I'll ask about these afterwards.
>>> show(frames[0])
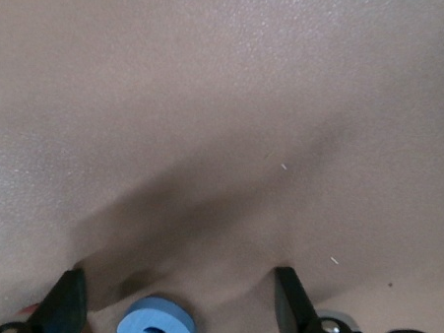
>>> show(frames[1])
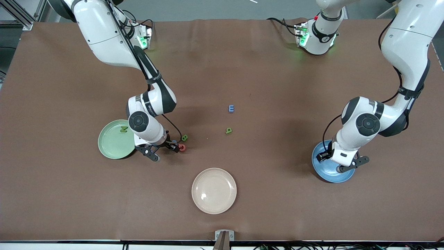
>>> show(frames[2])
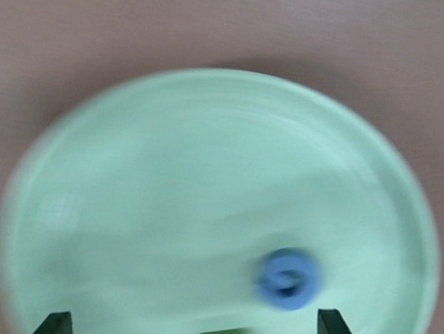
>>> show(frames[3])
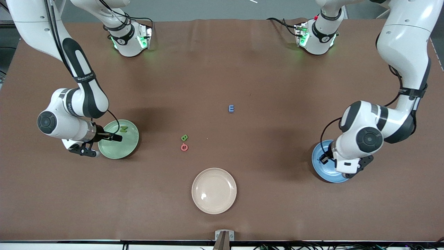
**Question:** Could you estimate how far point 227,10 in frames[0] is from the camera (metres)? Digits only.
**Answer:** 0.128

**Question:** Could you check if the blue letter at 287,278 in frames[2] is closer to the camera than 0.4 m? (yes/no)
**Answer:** Yes.

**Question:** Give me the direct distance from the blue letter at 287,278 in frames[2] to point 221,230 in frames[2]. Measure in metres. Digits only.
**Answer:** 0.041

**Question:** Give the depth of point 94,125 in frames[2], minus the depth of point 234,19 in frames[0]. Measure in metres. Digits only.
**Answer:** 0.053

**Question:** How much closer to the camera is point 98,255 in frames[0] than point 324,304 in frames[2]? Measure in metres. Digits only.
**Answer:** 0.063

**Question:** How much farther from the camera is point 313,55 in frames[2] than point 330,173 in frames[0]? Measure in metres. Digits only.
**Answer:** 0.041

